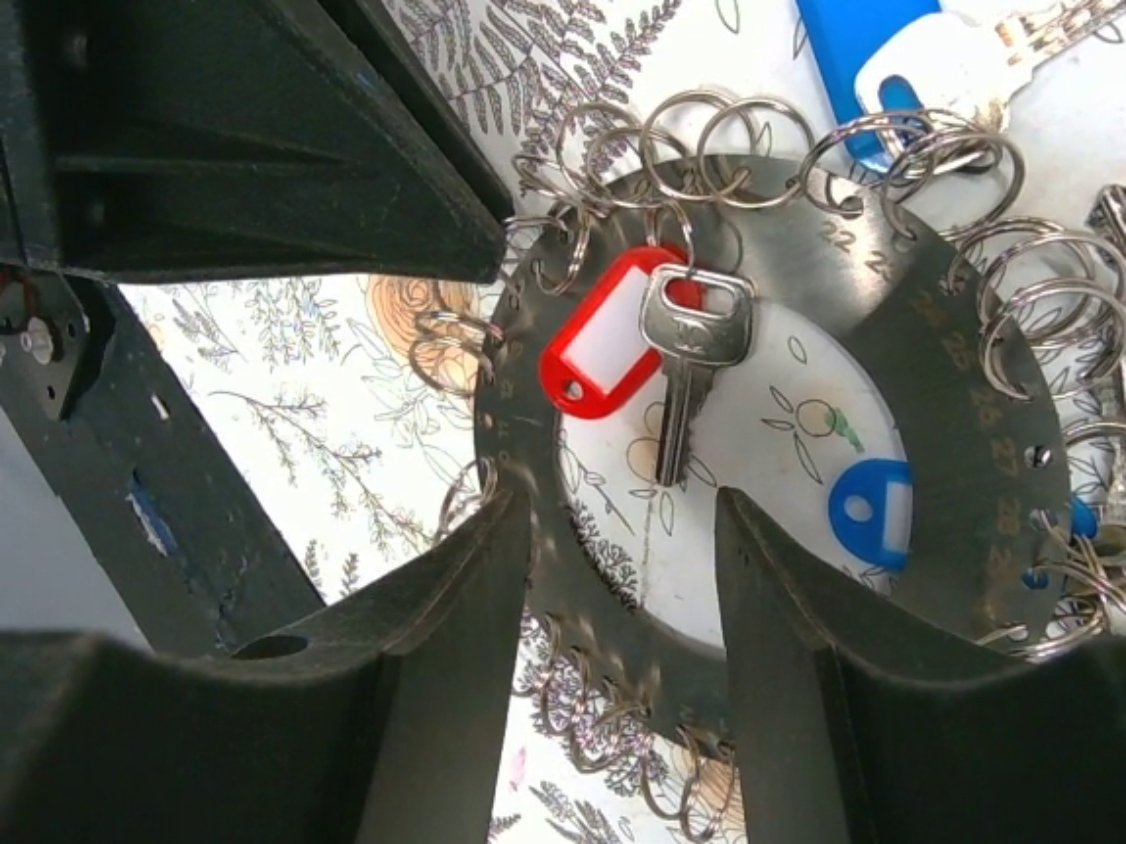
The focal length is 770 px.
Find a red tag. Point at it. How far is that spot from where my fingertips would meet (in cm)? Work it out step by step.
Where the fingertips would meet: at (620, 505), depth ≈ 14.9 cm
Red tag: at (598, 359), depth ≈ 17.8 cm
Ahead = object depth - fingertip depth = 17.8 - 14.9 = 2.9 cm
Right of the fingertips ≈ -0.5 cm
Down from the fingertips ≈ -3.0 cm
Straight-line distance = √(ahead² + right² + down²) = √(2.9² + (-0.5)² + (-3.0)²) = 4.2 cm
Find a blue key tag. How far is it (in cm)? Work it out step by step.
Location: (858, 500)
Opposite edges: (866, 561), (872, 461)
Apparent span = √((872 - 866)² + (561 - 461)²) = 100 px
Real span ≈ 2.1 cm
Distance from the camera = focal length · real span / apparent span = 770 · 2.1 / 100 = 16.2 cm
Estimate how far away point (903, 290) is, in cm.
14.3
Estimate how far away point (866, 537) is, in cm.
15.8
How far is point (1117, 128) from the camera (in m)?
0.123
